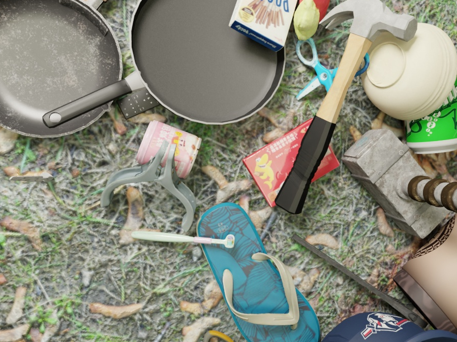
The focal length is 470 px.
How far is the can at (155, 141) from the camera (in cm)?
67.4
